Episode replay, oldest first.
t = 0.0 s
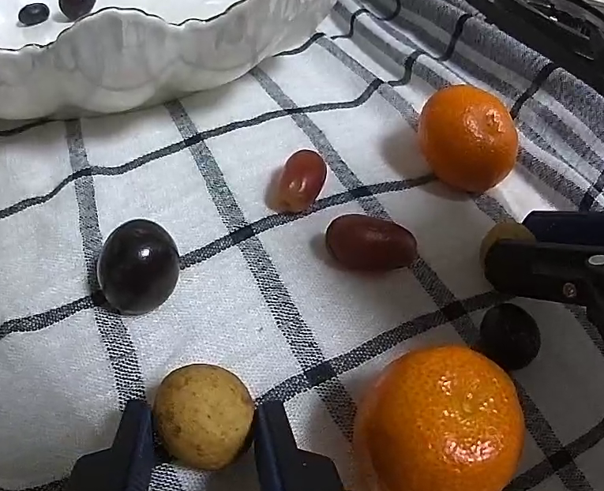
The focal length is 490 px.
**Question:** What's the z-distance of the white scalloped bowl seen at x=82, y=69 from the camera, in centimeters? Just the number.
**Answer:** 15.6

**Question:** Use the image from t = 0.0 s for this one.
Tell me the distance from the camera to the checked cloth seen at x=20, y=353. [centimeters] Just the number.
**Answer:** 12.9

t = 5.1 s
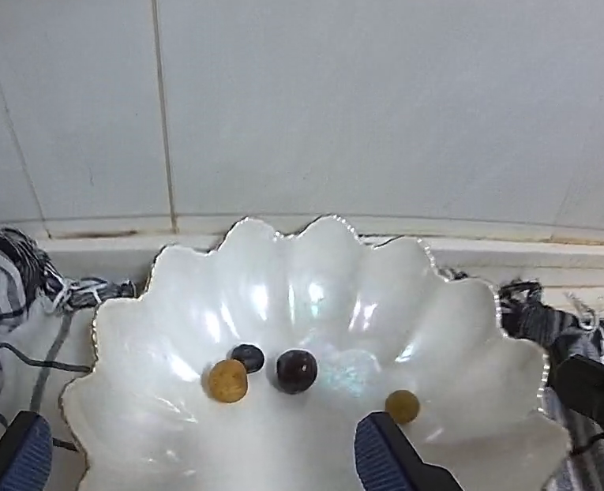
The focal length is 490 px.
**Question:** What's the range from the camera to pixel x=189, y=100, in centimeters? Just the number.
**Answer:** 30.2

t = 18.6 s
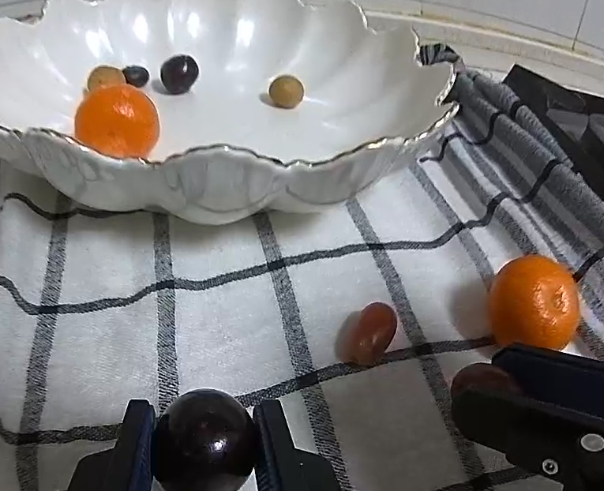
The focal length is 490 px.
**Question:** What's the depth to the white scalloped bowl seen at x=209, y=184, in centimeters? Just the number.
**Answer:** 17.1

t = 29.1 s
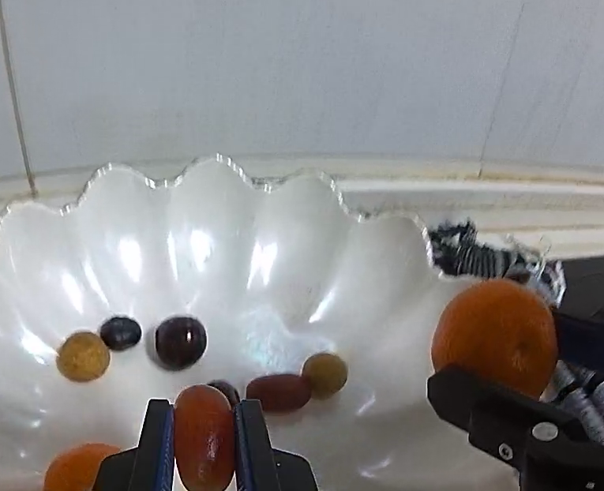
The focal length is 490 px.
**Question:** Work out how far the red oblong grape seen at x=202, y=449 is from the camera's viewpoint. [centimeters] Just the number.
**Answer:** 10.6

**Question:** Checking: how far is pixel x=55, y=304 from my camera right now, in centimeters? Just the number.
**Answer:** 23.2

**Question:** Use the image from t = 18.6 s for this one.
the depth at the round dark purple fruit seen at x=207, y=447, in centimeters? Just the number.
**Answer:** 9.9

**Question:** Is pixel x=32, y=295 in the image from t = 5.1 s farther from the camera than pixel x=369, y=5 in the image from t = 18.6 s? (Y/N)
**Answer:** N

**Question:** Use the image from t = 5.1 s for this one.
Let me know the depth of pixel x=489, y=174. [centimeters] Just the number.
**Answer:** 36.9

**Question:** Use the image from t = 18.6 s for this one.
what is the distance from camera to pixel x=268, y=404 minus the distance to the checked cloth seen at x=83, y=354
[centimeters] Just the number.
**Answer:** -5.5

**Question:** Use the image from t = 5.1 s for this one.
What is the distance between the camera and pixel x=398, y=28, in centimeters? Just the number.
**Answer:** 28.7

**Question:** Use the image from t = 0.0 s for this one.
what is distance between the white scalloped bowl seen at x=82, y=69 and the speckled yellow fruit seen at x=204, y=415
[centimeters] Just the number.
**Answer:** 13.0

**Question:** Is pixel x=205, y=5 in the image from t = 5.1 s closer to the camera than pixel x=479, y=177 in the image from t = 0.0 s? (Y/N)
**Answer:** N

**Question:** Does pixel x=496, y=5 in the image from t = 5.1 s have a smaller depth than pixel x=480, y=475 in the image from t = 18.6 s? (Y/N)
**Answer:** N

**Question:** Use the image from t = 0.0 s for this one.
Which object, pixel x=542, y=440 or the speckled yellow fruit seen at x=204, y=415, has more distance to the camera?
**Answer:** pixel x=542, y=440

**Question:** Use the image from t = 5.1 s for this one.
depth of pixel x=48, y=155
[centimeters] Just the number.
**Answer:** 30.9

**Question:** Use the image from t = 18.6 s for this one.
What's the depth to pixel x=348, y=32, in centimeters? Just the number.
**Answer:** 34.5

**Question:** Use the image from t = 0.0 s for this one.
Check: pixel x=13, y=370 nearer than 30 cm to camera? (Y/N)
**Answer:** Y

